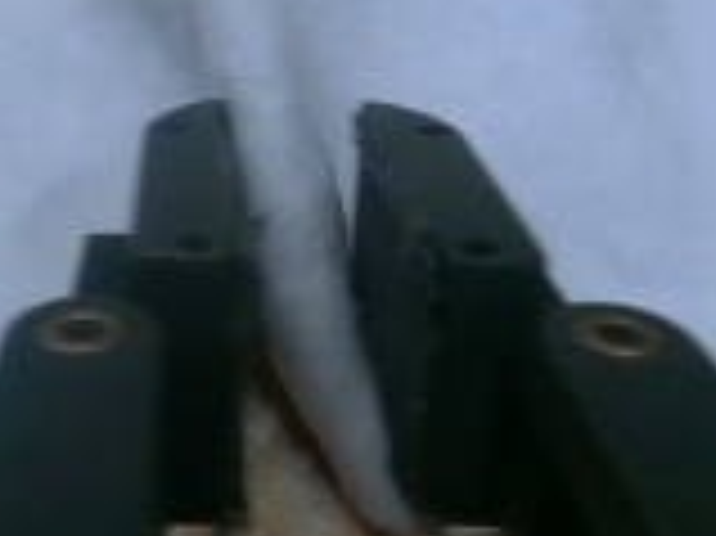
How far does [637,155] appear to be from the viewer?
4.35 inches

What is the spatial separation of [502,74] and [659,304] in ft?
0.10

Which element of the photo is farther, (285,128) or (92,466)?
(285,128)

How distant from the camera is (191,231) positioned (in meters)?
0.08

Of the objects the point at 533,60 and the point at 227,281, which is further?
the point at 533,60

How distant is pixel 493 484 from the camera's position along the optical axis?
0.08 meters

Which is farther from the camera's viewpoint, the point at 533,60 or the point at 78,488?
the point at 533,60

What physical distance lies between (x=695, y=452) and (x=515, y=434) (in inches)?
0.68

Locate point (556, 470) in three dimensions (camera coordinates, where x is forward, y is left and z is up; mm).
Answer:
(72, -14, -14)

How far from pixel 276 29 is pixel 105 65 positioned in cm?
2.1

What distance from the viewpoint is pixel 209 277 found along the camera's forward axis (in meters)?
0.08

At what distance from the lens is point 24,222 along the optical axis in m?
0.10

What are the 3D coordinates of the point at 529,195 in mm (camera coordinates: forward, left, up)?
(107, -18, 8)

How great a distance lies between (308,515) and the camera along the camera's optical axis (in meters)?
0.10

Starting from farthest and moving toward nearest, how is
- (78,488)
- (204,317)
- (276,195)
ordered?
(276,195)
(204,317)
(78,488)

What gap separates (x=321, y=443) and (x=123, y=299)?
0.101ft

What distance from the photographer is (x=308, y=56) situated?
0.11 meters

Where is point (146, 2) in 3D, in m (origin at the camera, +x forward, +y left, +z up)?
(0.115, 0.026, 0.032)

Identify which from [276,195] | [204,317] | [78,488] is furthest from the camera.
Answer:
[276,195]

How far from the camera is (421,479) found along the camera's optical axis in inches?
3.34

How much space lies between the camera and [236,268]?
0.263ft
